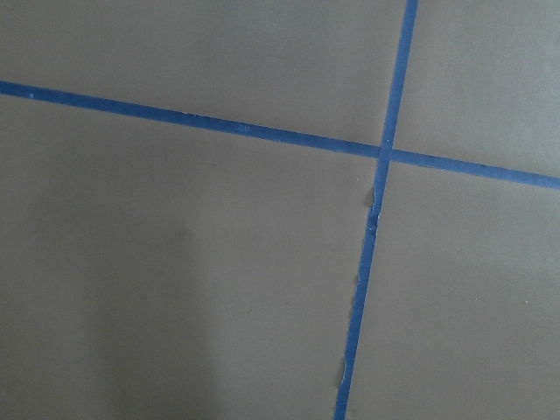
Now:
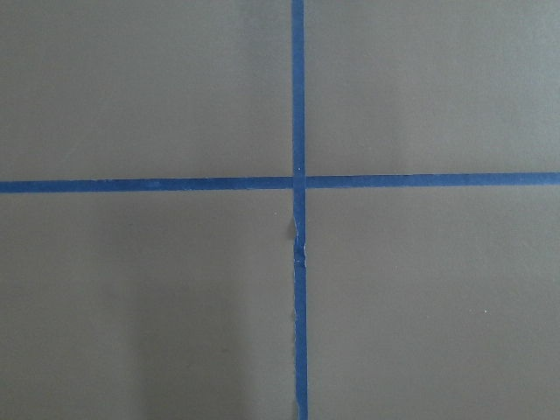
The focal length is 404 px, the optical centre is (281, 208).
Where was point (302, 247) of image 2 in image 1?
[376, 216]
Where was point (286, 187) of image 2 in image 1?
[372, 156]
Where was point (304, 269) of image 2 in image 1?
[374, 237]
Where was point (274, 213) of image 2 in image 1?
[356, 178]
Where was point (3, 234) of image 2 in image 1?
[77, 151]
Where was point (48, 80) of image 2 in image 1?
out of view
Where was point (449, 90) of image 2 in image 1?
[536, 93]
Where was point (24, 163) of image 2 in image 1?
[111, 81]
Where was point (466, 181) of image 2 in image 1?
[534, 181]
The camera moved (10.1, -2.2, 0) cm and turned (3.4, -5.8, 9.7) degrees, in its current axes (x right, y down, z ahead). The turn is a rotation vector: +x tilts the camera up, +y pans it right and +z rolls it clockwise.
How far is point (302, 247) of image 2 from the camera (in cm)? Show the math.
Match in image 1: (376, 216)
Lens distortion: small
With the camera's turn undone = (376, 216) rotated by (-3.4, 5.8, -9.7) degrees = (422, 220)
Shift in x = 422 - 302 = 120 px
Pixels from centre = 422 - 281 = 141 px
Depth = (focal length · move right - pixels from centre · move ahead) / shift = (404 · 10.1 - 141 · 0) / 120 = (4080.4 - 0) / 120 = 4080.4 / 120 = 34.0 cm
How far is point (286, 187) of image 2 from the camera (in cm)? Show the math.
Match in image 1: (372, 156)
Lens distortion: small
With the camera's turn undone = (372, 156) rotated by (-3.4, 5.8, -9.7) degrees = (407, 161)
Shift in x = 407 - 286 = 121 px
Pixels from centre = 407 - 281 = 126 px
Depth = (focal length · move right - pixels from centre · move ahead) / shift = (404 · 10.1 - 126 · 0) / 121 = (4080.4 - 0) / 121 = 4080.4 / 121 = 33.7 cm
